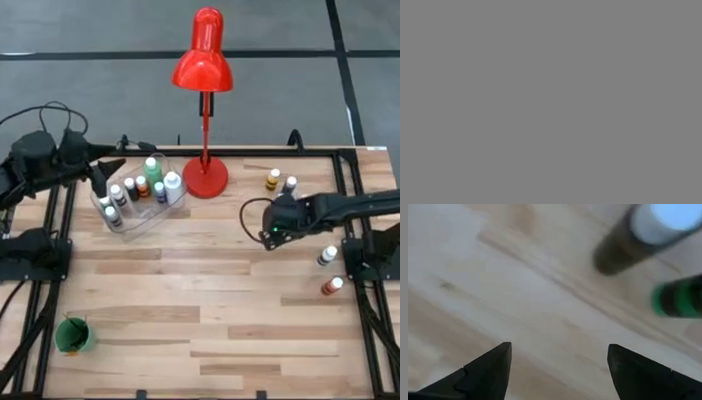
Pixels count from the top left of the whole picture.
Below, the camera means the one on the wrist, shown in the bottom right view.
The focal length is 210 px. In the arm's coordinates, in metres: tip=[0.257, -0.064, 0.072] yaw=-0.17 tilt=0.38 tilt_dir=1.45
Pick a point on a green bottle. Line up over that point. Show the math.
Green bottle: pixel (697, 296)
Going straight down, the gripper lands at: (555, 336)
Gap right in the image ~ 0.094 m
Gap up in the image ~ 0.033 m
Image right, in the arm's axes = (cos(yaw), sin(yaw)) = (cos(-0.17), sin(-0.17)) = (0.986, -0.169)
Image up, in the arm's axes = (-sin(yaw), cos(yaw)) = (0.169, 0.986)
Move = gap right * image right + gap up * image up = 0.094 * (0.986, -0.169) + 0.033 * (0.169, 0.986) = (0.098, 0.017) m
Target = tip + move = (0.257, -0.064) + (0.098, 0.017) = (0.355, -0.047) m
Distance to move = sqrt(0.098**2 + 0.017**2) = 0.099 m
Already lined up (within 0.02 m)? 0.099 >= 0.02, so no
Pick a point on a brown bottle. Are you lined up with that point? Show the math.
Brown bottle: pixel (627, 241)
Going straight down, the gripper lands at: (555, 336)
Gap right in the image ~ 0.041 m
Gap up in the image ~ 0.065 m
Image right, in the arm's axes = (cos(yaw), sin(yaw)) = (cos(-0.17), sin(-0.17)) = (0.986, -0.169)
Image up, in the arm's axes = (-sin(yaw), cos(yaw)) = (0.169, 0.986)
Move = gap right * image right + gap up * image up = 0.041 * (0.986, -0.169) + 0.065 * (0.169, 0.986) = (0.051, 0.057) m
Target = tip + move = (0.257, -0.064) + (0.051, 0.057) = (0.308, -0.007) m
Distance to move = sqrt(0.051**2 + 0.057**2) = 0.076 m
Lined up (within 0.02 m)? 0.076 >= 0.02, so no
